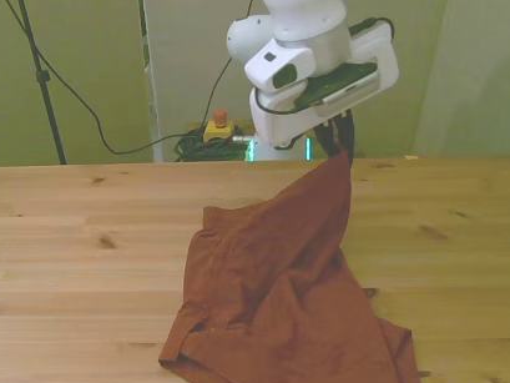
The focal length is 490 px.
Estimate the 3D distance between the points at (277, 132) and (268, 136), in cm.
1.3
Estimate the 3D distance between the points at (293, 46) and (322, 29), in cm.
3.7
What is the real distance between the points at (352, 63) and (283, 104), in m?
0.099
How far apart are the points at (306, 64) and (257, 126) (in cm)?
10.3
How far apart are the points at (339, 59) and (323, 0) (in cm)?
7.1
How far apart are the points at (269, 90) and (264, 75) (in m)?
0.019
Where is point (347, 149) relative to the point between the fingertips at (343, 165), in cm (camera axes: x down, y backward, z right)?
-2.1, 2.7, -0.2
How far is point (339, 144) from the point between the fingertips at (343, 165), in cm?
4.7
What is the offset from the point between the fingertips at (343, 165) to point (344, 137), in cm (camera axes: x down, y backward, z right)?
-3.5, 3.8, -0.9
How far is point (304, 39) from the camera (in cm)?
55.6
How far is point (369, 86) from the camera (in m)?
0.634
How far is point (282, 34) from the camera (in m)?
0.566
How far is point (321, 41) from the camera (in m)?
0.554
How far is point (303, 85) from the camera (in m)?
0.591
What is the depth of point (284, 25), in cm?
55.7
